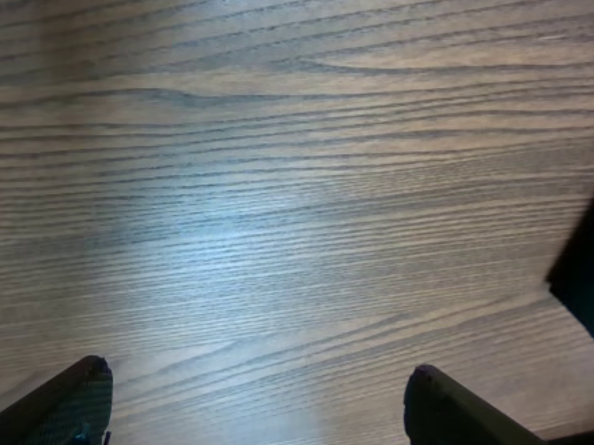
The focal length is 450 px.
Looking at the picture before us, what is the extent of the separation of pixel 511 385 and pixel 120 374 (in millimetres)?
300

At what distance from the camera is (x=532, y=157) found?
9.71 inches

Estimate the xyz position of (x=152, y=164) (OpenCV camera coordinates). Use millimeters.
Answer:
(-66, -26, 198)

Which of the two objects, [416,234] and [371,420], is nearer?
[416,234]

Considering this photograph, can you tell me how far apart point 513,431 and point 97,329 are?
229 mm

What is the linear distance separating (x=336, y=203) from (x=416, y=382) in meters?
0.147

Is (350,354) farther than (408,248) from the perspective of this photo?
Yes

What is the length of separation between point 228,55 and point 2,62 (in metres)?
0.087

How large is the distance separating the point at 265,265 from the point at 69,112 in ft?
0.403

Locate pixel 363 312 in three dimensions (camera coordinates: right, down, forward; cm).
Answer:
(4.1, 5.6, 28.3)

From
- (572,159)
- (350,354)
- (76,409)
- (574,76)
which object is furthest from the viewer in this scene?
(350,354)

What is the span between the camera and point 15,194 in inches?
7.49

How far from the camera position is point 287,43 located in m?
0.184

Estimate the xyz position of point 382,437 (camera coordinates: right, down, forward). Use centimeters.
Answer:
(6.9, 17.7, 37.2)

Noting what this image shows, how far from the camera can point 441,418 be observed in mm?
80

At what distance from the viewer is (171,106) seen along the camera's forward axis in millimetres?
186

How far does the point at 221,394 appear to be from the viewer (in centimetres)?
29.7

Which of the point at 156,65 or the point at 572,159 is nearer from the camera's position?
the point at 156,65

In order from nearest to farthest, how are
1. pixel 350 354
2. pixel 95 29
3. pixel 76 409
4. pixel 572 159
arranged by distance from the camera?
1. pixel 76 409
2. pixel 95 29
3. pixel 572 159
4. pixel 350 354

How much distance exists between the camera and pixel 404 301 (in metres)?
0.287

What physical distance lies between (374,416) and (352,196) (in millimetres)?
205

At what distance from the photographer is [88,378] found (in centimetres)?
8.0

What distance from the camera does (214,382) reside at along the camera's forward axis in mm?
289
